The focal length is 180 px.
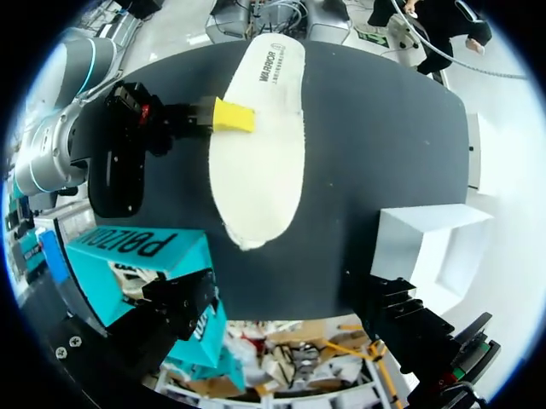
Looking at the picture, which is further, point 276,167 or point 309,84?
point 309,84

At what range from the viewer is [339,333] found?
148.6 centimetres

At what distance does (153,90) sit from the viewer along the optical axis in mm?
260

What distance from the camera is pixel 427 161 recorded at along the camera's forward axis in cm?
32.1

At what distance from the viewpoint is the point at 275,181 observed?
0.489ft

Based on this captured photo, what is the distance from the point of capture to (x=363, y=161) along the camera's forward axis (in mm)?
320

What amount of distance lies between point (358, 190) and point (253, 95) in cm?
27.6

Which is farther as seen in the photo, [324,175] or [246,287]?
[246,287]

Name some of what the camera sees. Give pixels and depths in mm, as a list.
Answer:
- insole [257, 145]: 145 mm

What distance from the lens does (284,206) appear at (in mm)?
151

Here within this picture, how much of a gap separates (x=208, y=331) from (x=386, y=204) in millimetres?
461

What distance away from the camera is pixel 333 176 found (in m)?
0.327

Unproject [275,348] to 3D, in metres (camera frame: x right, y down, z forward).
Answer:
(-0.027, 1.265, 1.275)

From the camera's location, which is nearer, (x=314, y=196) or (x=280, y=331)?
(x=314, y=196)

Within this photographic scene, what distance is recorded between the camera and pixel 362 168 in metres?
0.324

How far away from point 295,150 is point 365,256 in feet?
1.102

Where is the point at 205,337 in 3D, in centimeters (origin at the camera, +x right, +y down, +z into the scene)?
(-13.7, 24.2, 25.5)

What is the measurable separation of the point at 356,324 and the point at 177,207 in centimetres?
192.7
